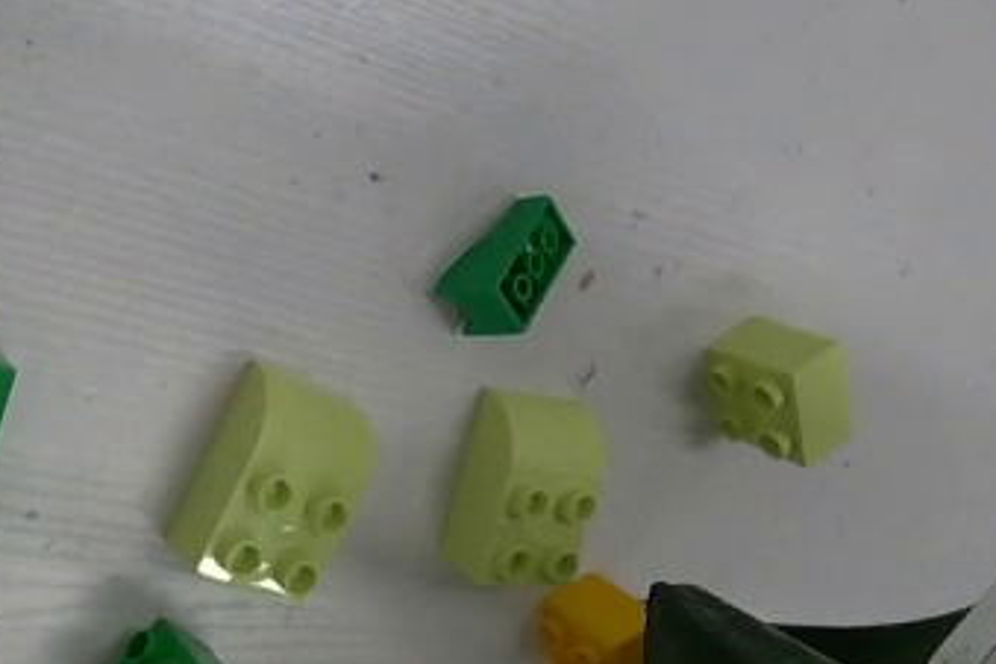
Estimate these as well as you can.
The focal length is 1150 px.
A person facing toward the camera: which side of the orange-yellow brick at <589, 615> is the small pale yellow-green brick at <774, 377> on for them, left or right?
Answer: Left.
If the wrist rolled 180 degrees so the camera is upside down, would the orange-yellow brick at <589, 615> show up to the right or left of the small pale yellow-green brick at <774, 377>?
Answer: Right.
